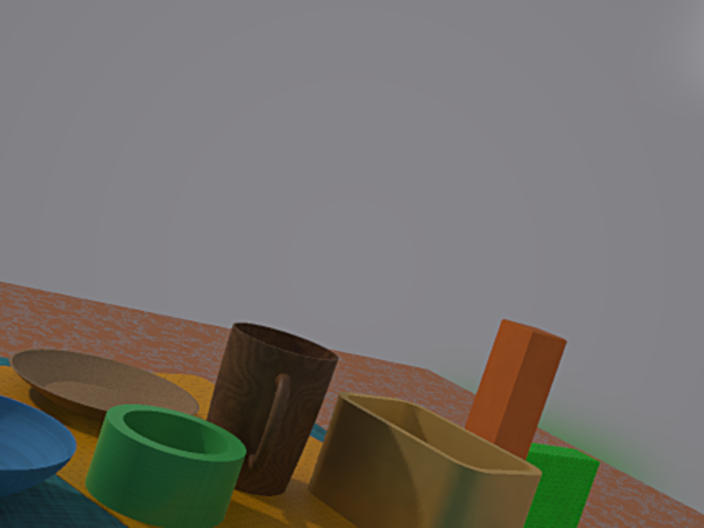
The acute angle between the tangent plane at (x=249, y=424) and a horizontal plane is 86°.
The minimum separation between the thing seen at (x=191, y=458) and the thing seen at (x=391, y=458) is 0.105 metres.
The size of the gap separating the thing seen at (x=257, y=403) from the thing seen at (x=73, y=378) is 0.030 metres.
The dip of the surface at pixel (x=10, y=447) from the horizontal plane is 39°.
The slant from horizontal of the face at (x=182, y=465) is 89°.
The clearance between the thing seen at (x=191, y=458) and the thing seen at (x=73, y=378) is 0.055 metres.
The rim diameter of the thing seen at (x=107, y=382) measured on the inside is 0.161 metres.
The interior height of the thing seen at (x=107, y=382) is 0.018 metres.
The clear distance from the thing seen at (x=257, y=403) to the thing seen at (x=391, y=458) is 0.015 metres.
